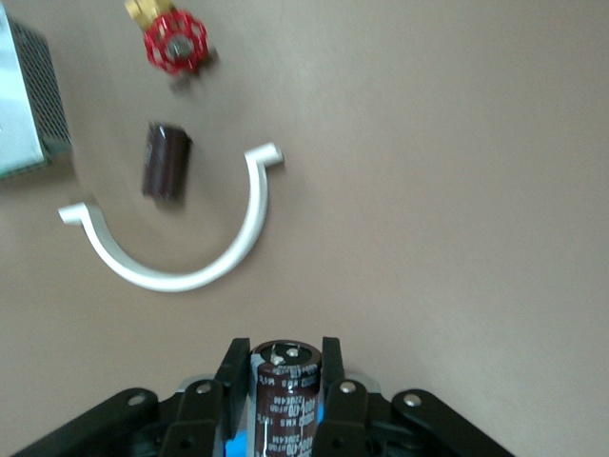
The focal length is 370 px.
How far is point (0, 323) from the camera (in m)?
0.352
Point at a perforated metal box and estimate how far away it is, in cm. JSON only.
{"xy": [24, 105], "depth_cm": 30.1}
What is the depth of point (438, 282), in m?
0.304
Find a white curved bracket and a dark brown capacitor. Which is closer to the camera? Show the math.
White curved bracket: pixel (177, 282), depth ≈ 30.8 cm
Dark brown capacitor: pixel (283, 398), depth ≈ 13.5 cm
Comparison: 13.5 < 30.8
Closer to the camera: dark brown capacitor
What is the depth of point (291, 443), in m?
0.139
